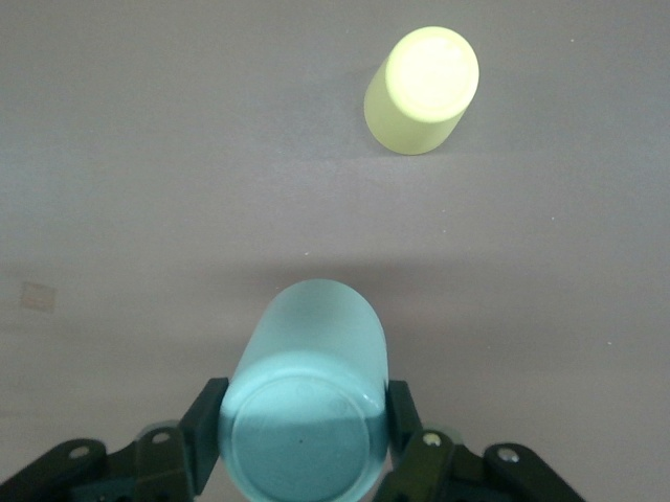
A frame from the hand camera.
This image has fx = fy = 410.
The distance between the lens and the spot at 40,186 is 33.4 cm.
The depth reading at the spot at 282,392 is 12.8 cm.
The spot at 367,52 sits 31.7 cm from the camera.
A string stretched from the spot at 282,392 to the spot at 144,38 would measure 31.8 cm.
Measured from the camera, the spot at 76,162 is 33.1 cm away.
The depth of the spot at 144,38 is 31.9 cm.
